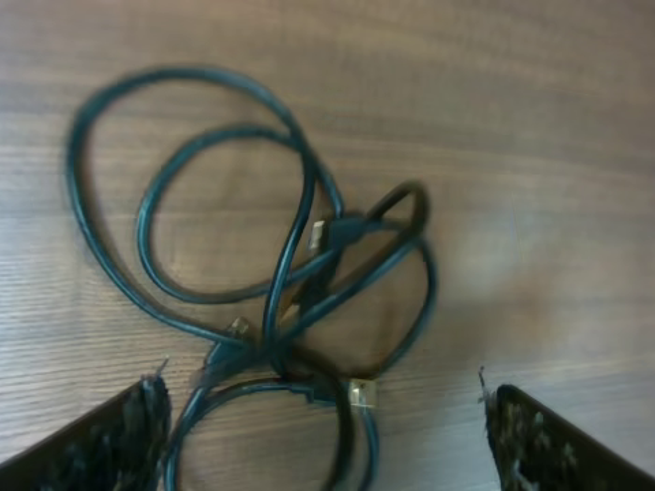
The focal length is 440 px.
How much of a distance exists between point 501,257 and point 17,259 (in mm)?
260

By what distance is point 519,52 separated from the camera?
29.7 centimetres

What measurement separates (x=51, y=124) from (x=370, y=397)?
204mm

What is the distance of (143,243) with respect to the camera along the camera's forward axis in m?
0.203

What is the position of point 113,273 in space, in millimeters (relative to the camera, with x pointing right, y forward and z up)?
(-95, 198, -12)

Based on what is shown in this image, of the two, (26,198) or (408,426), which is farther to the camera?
(408,426)

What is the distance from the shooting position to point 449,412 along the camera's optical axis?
261 millimetres

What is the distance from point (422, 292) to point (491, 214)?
72mm

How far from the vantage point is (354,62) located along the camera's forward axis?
9.84 inches

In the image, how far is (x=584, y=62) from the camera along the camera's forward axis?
32.1 cm

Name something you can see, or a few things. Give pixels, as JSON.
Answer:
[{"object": "cables", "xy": [315, 273]}]

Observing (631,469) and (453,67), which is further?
(453,67)

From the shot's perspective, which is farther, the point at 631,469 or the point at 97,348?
the point at 97,348

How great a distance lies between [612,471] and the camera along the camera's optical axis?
0.059 m

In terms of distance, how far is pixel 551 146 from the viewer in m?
0.304

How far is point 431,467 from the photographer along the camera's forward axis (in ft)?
0.837

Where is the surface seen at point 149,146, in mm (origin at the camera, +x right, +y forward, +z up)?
(-83, 208, 46)

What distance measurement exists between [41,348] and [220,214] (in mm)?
95
